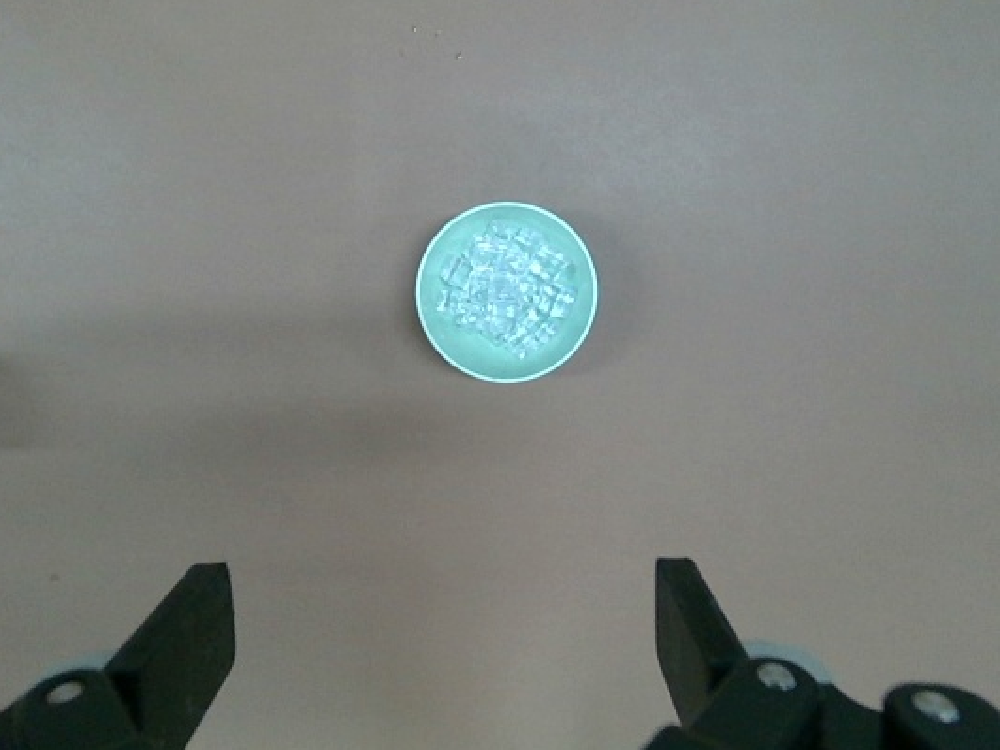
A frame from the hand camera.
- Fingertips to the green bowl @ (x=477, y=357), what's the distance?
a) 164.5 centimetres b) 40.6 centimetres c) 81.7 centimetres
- b
